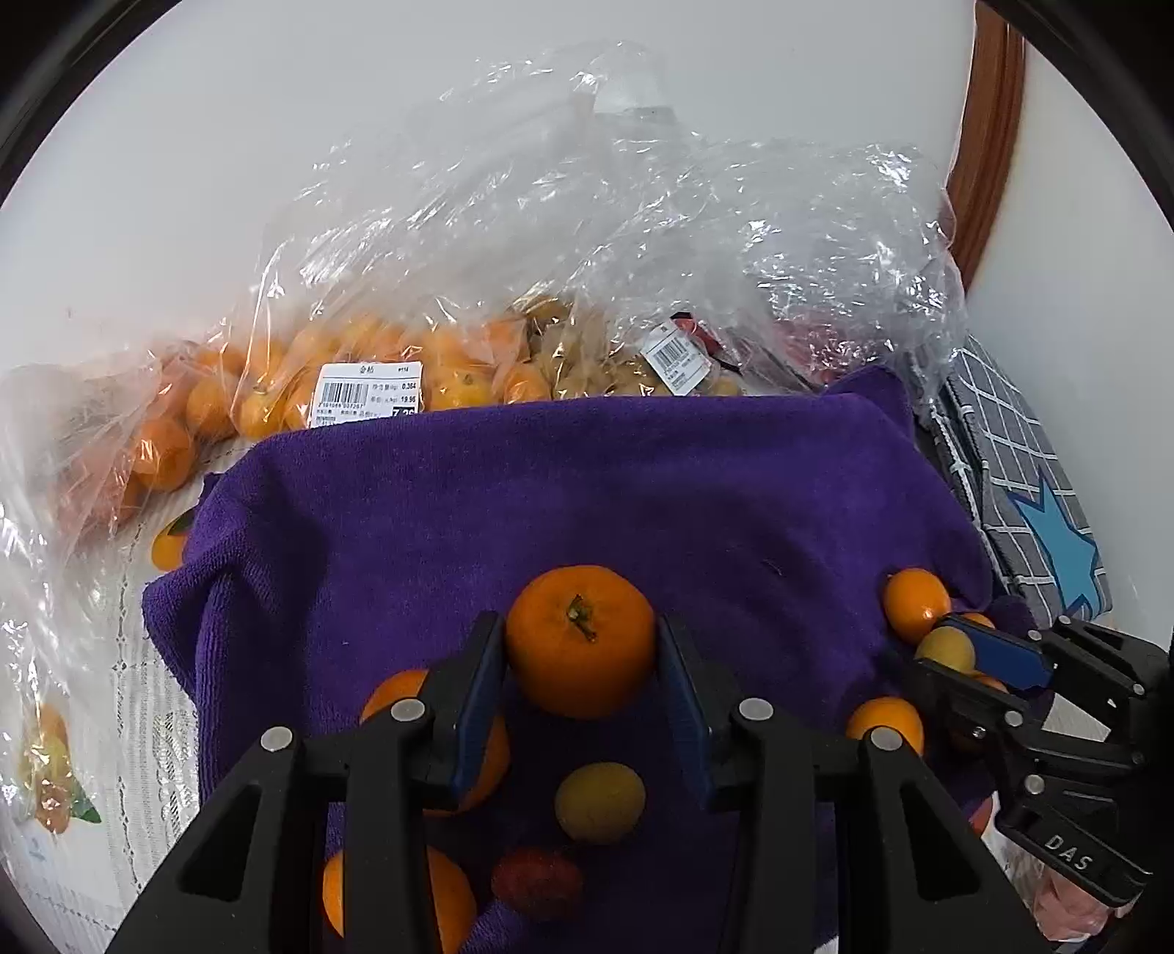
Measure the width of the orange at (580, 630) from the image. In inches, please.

1.5 in

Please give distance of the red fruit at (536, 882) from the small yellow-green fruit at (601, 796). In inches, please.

1.2 in

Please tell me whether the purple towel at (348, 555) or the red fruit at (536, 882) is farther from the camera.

the purple towel

